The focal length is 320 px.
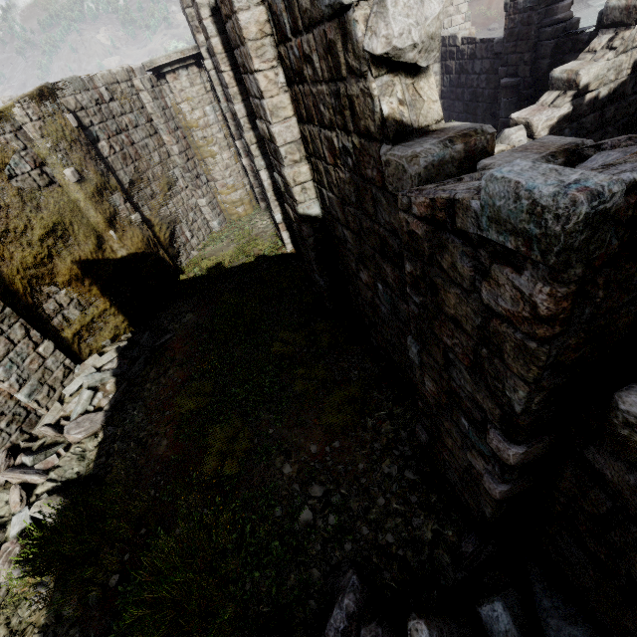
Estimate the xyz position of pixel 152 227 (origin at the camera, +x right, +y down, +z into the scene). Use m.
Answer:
(-5.99, -3.29, 11.51)

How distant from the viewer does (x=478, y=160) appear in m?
2.67

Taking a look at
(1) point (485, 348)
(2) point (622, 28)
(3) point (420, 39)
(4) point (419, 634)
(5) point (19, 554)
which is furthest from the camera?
(2) point (622, 28)

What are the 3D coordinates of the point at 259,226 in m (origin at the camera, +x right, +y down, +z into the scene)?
(-2.51, -3.90, 13.50)

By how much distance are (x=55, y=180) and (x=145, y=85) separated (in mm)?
5418

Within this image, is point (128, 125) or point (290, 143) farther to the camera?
point (128, 125)

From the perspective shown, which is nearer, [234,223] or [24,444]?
[24,444]

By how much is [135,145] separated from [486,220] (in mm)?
13045

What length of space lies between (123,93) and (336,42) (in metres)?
11.4

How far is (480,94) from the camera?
12.9 m

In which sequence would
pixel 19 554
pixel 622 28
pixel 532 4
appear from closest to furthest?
pixel 19 554 → pixel 622 28 → pixel 532 4

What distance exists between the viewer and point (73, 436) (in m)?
7.11

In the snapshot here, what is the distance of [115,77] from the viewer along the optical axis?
1042 cm

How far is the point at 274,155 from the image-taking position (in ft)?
19.5

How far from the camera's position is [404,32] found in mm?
2359

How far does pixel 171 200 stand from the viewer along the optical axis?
40.9ft

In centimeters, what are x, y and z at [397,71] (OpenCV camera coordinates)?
(67, -209, 270)

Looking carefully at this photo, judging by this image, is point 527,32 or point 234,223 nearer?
point 527,32

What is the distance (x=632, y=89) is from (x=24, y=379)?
15.4 metres

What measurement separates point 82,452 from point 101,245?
5851 millimetres

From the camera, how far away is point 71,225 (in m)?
8.74

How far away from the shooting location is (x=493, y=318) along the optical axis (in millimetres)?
1812

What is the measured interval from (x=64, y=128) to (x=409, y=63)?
32.7ft
